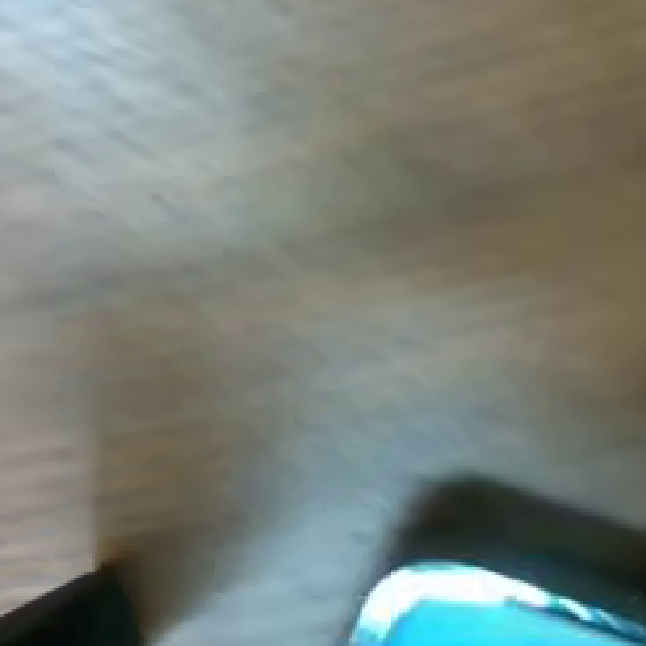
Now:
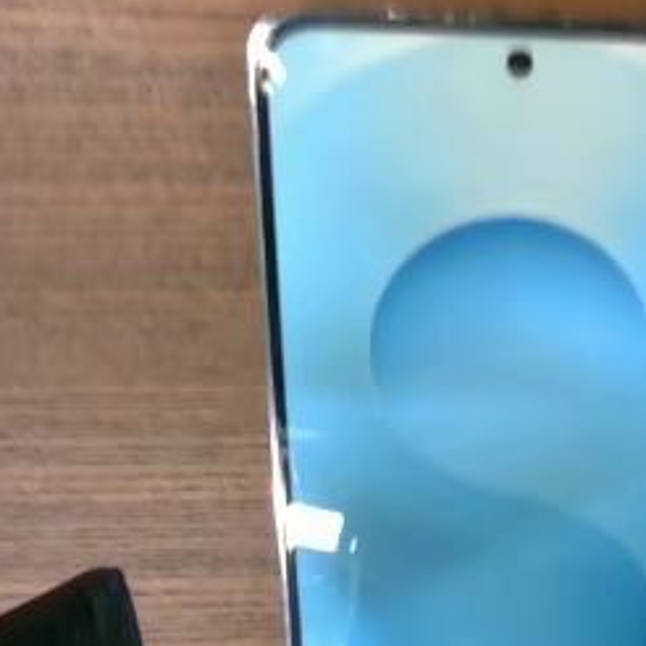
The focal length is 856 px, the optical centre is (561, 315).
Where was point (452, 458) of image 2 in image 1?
out of view
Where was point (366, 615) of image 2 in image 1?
out of view
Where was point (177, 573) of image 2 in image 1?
out of view
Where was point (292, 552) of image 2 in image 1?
out of view
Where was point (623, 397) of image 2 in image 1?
out of view
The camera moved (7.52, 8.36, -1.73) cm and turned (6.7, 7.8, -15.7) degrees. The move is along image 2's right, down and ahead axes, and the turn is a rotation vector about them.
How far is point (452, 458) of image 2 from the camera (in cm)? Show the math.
Match in image 1: out of view, so can't triangulate
Depth by eye ≈ 13.9 cm
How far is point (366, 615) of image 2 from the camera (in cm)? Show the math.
Match in image 1: out of view, so can't triangulate
Depth by eye ≈ 14.7 cm
